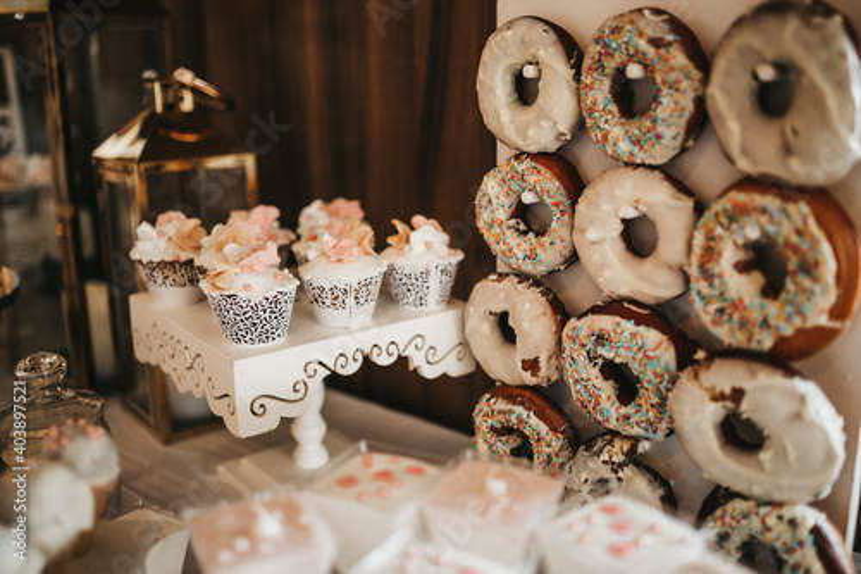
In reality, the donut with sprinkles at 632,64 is nine centimetres wide.
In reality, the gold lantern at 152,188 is thirteen centimetres wide.
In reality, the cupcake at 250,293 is eight centimetres wide.
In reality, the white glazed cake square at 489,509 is seven centimetres wide.
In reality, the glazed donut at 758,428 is eleven centimetres wide.
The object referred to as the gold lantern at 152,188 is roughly twenty-seven centimetres long.
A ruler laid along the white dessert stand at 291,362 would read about twenty-three centimetres.
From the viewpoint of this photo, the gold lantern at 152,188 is ninety centimetres away.
